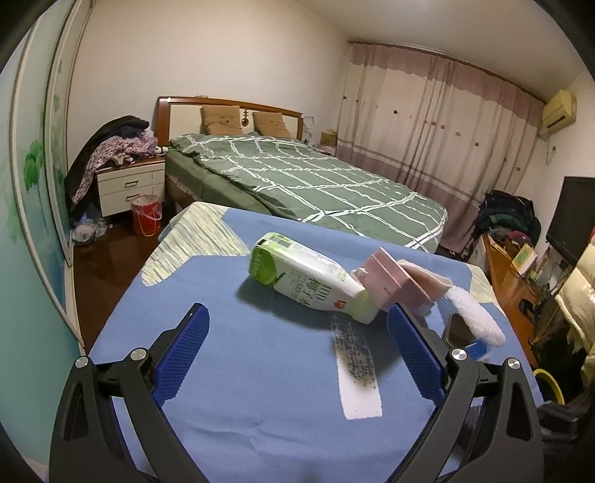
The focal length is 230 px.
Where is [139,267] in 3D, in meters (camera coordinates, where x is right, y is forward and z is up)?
(-1.017, 1.241, -0.150)

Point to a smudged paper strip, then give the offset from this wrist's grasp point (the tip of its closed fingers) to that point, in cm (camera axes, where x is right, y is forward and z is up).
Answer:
(358,376), offset (6.0, 5.6, -9.1)

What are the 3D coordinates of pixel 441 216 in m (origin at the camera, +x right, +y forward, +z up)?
(1.180, 1.578, 0.230)

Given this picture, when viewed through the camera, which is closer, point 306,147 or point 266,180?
point 266,180

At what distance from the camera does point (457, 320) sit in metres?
0.237

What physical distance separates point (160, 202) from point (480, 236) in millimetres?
2856

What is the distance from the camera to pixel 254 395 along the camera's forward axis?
0.154 metres

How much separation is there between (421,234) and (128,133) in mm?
2112

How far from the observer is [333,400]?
162 mm

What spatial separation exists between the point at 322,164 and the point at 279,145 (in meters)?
0.523

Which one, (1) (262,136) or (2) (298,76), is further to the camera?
(2) (298,76)

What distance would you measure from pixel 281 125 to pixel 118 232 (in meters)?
2.096

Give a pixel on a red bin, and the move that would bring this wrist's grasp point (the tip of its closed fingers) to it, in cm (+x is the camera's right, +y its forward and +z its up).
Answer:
(146, 214), offset (-111.1, 131.3, 26.1)

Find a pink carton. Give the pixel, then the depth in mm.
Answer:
[394, 282], 188 mm

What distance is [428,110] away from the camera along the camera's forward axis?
7.396 feet

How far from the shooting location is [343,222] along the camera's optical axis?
92.9cm

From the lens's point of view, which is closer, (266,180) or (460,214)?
(266,180)

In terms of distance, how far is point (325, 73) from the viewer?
104.84 inches

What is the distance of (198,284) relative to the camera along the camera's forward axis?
0.245 metres

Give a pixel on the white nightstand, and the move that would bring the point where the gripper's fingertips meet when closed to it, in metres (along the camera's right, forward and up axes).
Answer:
(129,185), offset (-1.285, 1.267, 0.492)

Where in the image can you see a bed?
(308, 178)

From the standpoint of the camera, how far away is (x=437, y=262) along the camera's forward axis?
0.380 meters
